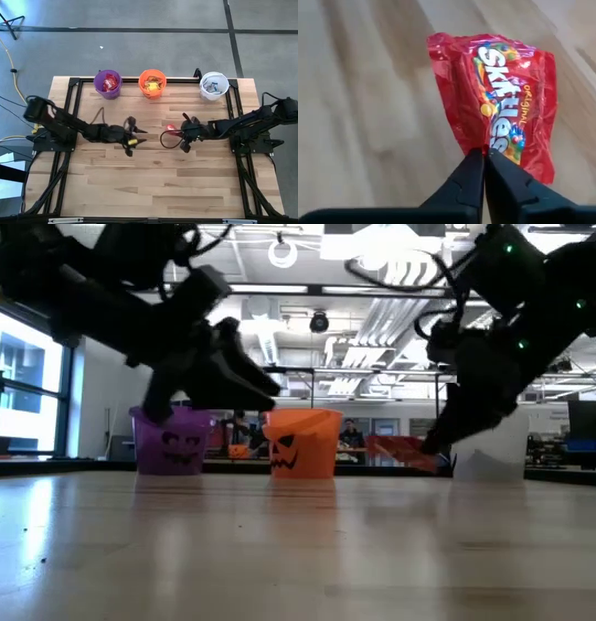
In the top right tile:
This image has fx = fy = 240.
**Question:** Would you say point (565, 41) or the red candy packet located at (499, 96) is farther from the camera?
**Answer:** Point (565, 41) sits farther back.

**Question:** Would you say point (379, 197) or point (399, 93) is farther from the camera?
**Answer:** Point (399, 93) sits farther back.

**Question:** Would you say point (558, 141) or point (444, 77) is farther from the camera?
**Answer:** Point (558, 141) sits farther back.

